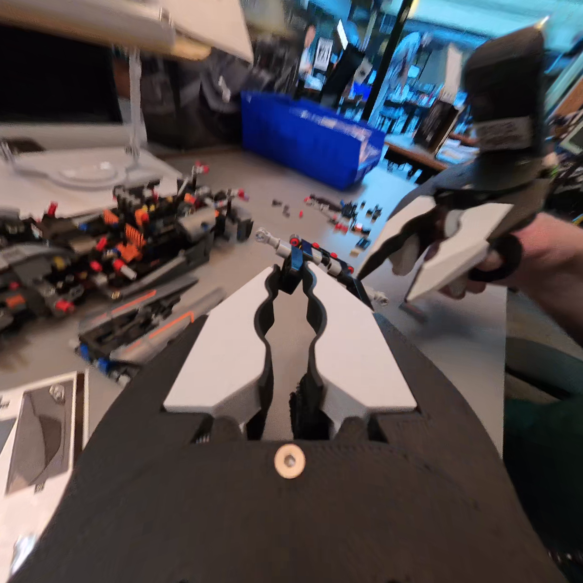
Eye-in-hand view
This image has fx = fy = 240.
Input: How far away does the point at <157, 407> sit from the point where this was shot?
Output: 6 cm
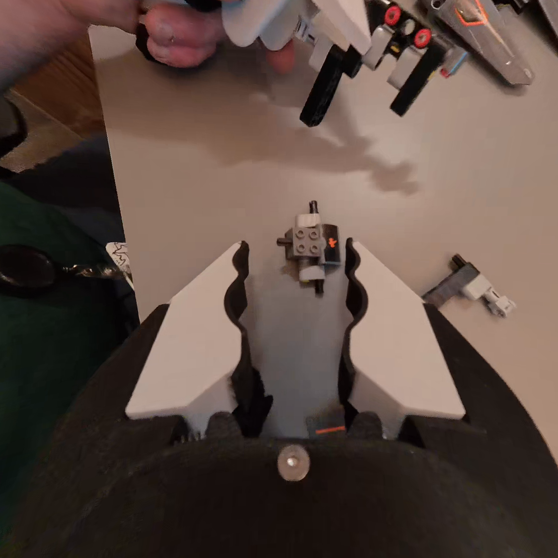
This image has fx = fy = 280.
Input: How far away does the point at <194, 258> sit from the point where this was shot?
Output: 19 cm
